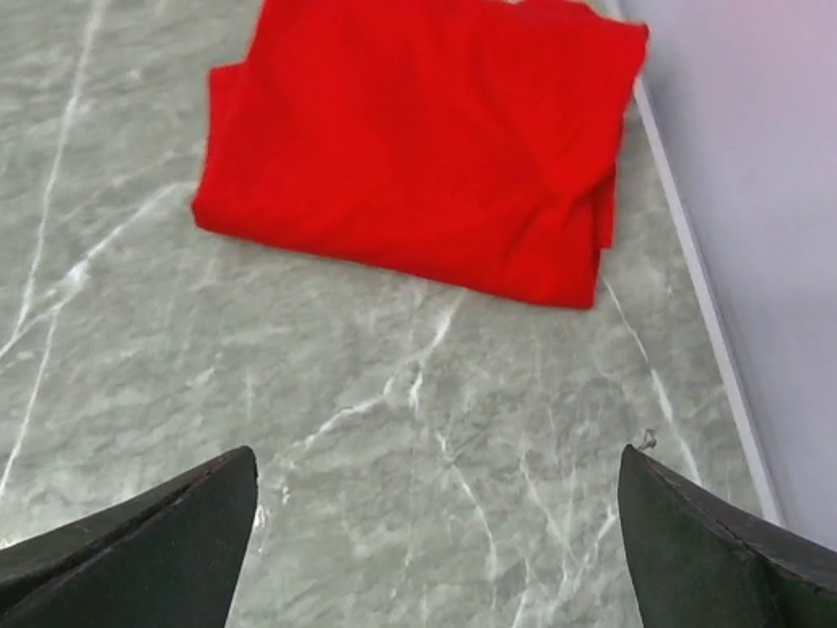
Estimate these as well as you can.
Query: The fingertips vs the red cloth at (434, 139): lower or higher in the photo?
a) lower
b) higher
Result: a) lower
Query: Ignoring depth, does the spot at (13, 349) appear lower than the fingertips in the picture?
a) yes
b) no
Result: b) no
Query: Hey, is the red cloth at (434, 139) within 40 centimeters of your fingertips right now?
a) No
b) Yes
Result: b) Yes
